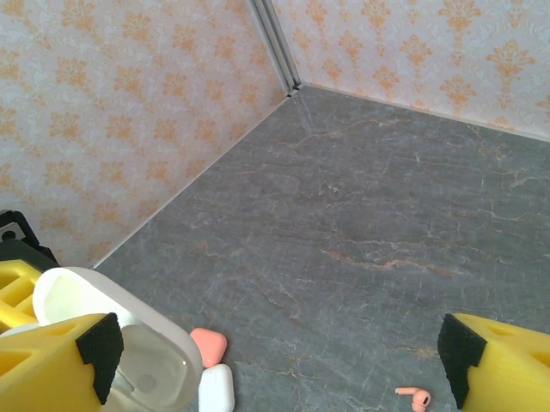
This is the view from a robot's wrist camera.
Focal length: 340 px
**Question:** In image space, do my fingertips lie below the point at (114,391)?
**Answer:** No

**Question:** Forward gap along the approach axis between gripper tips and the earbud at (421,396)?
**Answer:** Around 13.8cm

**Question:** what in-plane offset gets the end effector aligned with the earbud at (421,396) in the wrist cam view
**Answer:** Right 13.8cm, then down 23.7cm

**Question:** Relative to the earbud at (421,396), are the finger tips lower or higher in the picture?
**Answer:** Higher

